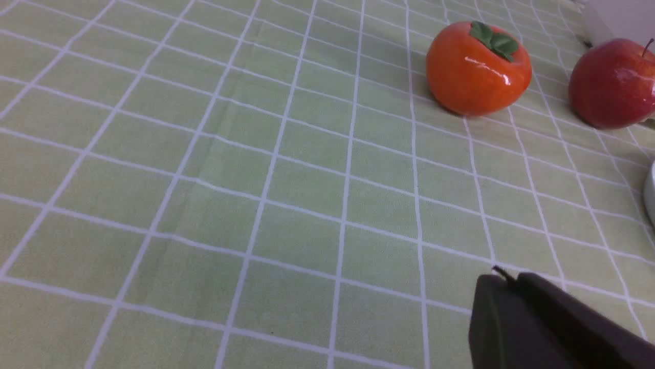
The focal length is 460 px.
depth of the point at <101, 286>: Measured from the camera, the point at <101, 286> is 19.2 cm away.
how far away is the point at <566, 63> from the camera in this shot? The depth of the point at <566, 63> is 55.3 cm.
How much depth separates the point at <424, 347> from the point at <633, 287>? From the viewpoint, the point at <633, 287> is farther than the point at <424, 347> by approximately 8.3 cm.
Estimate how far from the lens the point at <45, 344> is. From the look of it, the point at <45, 344> is 17.1 cm from the camera.
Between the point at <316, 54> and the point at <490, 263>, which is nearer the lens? Of the point at <316, 54> and the point at <490, 263>, the one nearer the lens is the point at <490, 263>.
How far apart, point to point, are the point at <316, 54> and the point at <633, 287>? The distance from the point at <316, 54> to the point at <633, 287> is 28.4 cm.
